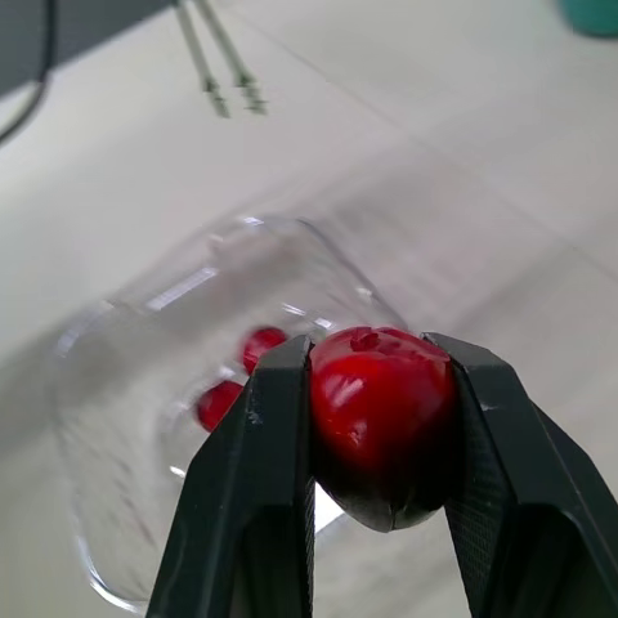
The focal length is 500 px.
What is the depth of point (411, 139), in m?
0.375
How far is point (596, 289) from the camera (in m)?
0.264
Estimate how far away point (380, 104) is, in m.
0.412
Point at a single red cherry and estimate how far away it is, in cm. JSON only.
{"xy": [377, 417], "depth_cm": 7.0}
